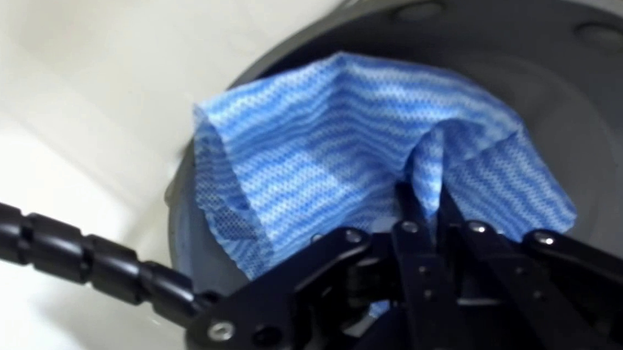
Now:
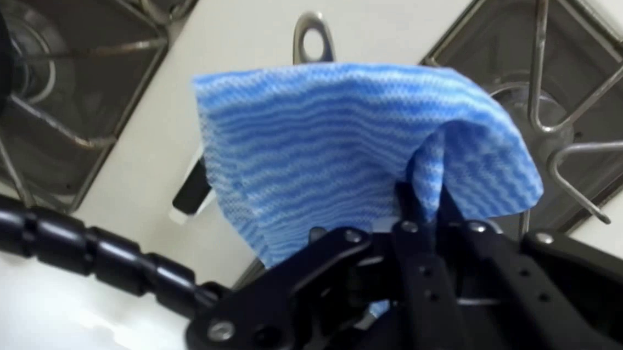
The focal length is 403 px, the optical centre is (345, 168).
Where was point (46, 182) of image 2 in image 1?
out of view
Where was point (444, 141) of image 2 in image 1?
moved
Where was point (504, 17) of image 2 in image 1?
out of view
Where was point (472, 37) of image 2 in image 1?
out of view
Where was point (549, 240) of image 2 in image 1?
on the gripper
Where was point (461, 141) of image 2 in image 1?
moved
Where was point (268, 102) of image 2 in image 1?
moved
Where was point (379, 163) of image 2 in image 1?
moved
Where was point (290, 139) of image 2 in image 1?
moved
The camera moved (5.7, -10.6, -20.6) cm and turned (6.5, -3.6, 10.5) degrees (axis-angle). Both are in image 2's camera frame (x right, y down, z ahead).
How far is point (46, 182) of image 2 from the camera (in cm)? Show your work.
Same point in image 1: out of view, so can't triangulate
Depth by eye ~ 38.8 cm
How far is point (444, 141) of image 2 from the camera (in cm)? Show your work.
Same point in image 1: it moved, so can't triangulate
Depth by eye ~ 15.0 cm
